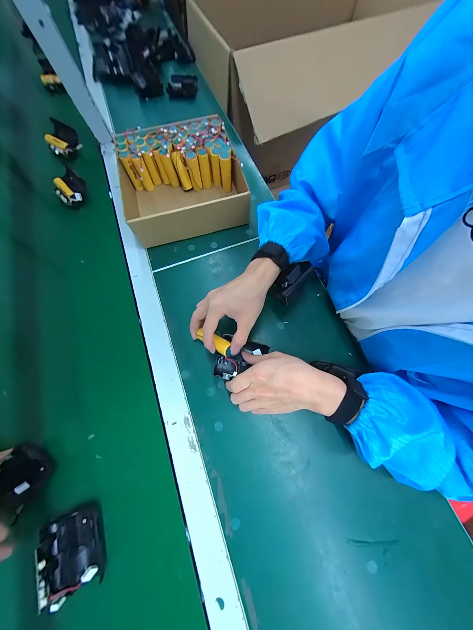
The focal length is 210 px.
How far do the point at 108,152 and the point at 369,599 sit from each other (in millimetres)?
960

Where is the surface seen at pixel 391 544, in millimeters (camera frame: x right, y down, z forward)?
(199, 295, 266)

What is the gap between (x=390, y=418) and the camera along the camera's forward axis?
233 millimetres

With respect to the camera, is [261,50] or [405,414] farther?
[261,50]

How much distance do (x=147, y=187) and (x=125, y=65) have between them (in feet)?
1.50

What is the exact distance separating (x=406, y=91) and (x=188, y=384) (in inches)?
16.14

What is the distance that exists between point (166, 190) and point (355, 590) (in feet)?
2.40

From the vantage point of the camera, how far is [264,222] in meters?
0.33

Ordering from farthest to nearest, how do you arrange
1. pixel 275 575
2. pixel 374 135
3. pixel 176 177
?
pixel 176 177 > pixel 275 575 > pixel 374 135

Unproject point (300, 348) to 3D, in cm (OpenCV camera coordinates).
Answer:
(11.0, 5.8, 35.4)

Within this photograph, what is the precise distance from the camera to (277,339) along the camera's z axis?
360 millimetres

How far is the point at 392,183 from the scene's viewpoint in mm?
210

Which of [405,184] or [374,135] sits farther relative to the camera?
[374,135]

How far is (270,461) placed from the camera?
0.30 m

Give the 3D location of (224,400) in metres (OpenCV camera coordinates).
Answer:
(-0.019, 0.137, 0.331)

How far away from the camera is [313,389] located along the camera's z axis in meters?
0.26

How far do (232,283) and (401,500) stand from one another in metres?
0.37

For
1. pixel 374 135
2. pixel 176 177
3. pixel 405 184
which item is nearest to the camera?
pixel 405 184

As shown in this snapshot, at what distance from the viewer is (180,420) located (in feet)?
1.05

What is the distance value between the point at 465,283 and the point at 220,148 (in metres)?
0.45

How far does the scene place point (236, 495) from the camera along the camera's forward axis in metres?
0.29

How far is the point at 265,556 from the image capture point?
0.27 meters

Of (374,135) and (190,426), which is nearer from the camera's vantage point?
(374,135)
